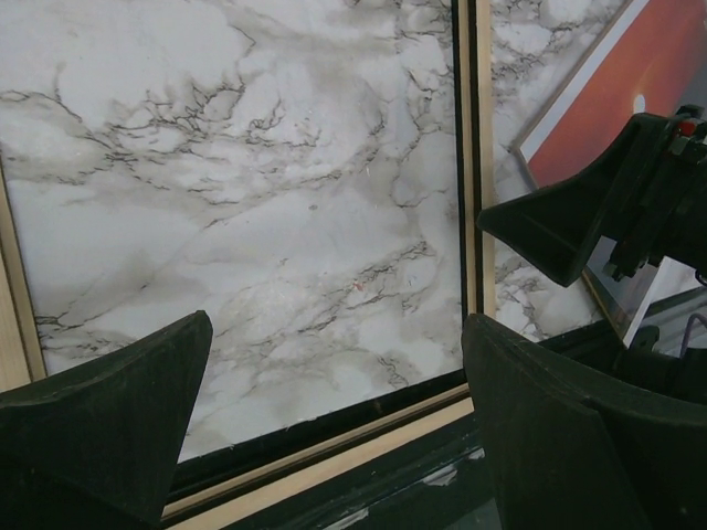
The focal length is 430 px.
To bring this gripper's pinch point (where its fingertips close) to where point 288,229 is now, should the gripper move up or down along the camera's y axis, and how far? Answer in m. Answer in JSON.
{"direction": "up", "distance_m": 0.046}

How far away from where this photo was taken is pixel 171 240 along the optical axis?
0.807ft

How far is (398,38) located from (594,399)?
304 millimetres

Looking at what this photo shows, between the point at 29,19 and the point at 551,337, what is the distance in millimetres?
483

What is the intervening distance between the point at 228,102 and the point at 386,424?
253 millimetres

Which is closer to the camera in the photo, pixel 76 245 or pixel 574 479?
pixel 574 479

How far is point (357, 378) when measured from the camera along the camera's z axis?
327 mm

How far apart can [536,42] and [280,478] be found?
0.42 m

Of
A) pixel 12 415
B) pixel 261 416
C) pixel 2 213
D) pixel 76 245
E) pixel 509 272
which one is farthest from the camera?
pixel 509 272

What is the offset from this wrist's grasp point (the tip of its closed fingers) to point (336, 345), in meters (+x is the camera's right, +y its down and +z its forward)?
(-0.008, 0.035, 0.165)

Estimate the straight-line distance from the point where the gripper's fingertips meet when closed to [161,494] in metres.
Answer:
0.07

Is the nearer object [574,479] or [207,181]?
[574,479]

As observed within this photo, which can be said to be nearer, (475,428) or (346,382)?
(346,382)

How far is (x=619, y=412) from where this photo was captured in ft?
0.21

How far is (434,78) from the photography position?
33.4 centimetres

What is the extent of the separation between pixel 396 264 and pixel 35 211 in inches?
8.93

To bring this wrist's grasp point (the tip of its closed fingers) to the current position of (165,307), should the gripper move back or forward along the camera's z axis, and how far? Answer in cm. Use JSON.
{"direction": "forward", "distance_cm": 9.9}

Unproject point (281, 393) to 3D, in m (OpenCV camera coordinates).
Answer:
(-0.051, 0.084, 0.295)

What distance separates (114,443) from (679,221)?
280 mm

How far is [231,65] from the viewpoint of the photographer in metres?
0.25

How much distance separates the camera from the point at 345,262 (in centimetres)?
31.0

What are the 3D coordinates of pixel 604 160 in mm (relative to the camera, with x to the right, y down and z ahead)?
(132, -59, 229)

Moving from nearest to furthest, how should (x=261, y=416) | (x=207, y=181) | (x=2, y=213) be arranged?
(x=2, y=213) < (x=207, y=181) < (x=261, y=416)

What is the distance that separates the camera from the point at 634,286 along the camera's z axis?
512mm

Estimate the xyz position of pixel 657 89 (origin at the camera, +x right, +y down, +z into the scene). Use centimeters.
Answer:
(35.6, -21.3, 50.6)

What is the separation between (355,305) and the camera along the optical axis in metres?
0.32

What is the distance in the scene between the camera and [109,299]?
23.3cm
